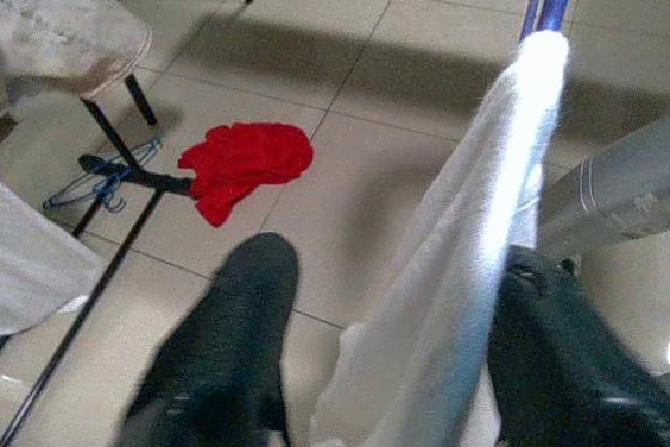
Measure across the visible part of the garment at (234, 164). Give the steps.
Real size: about 31.0 cm
Opposite edges: (191, 192), (295, 126)
Size in the image = sqrt((295 - 191)^2 + (192 - 126)^2) = 123 px
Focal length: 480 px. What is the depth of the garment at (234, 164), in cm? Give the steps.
Distance = focal length * real size / size in the image = 480 * 31.0 / 123 = 121.0 cm
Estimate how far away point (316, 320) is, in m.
0.980
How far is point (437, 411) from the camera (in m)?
0.074
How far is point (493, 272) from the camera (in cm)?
7.3
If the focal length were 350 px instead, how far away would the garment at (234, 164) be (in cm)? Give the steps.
Distance = focal length * real size / size in the image = 350 * 31.0 / 123 = 88.2 cm
